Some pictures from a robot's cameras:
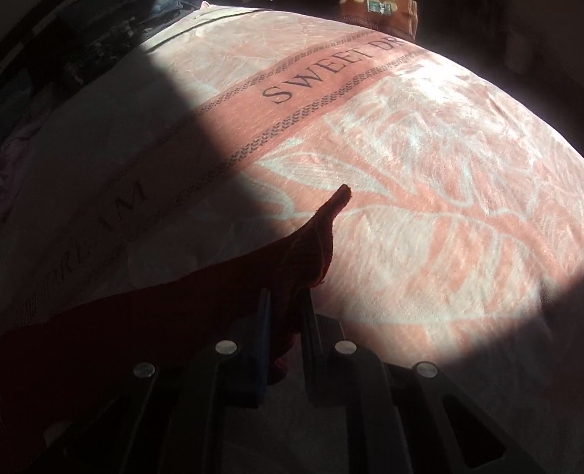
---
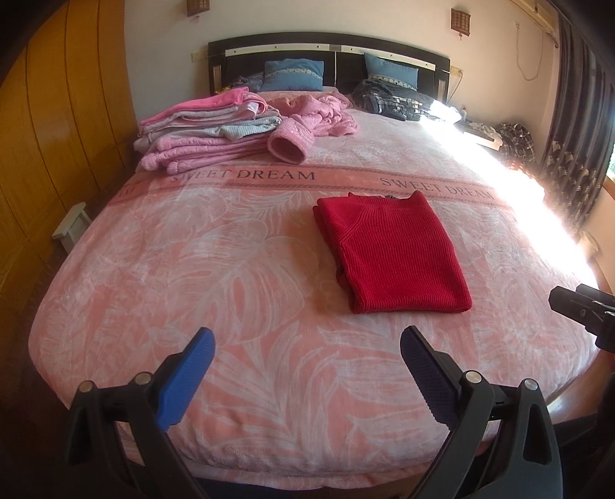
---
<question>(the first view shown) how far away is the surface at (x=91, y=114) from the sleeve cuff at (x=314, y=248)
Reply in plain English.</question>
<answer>~595 mm</answer>
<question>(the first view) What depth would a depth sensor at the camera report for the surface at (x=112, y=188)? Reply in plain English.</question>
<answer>About 252 mm from the camera.</answer>
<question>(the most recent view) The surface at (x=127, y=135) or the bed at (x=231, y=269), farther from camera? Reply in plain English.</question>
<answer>The surface at (x=127, y=135), it's more distant.</answer>
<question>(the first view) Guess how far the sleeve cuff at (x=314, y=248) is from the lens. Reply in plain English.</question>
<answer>Roughly 138 mm.</answer>
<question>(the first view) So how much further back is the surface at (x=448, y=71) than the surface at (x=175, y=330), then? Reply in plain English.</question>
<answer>75 mm.</answer>
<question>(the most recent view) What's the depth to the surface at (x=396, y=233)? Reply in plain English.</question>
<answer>Approximately 366 mm.</answer>
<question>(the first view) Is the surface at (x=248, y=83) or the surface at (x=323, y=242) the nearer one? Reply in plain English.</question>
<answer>Should be the surface at (x=323, y=242).</answer>
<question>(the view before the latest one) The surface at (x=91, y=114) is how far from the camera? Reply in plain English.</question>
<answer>Roughly 411 mm from the viewpoint.</answer>
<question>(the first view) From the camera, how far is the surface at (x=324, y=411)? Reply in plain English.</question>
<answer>The depth is 126 mm.</answer>
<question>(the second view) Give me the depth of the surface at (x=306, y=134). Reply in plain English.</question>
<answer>I'd estimate 651 mm.</answer>
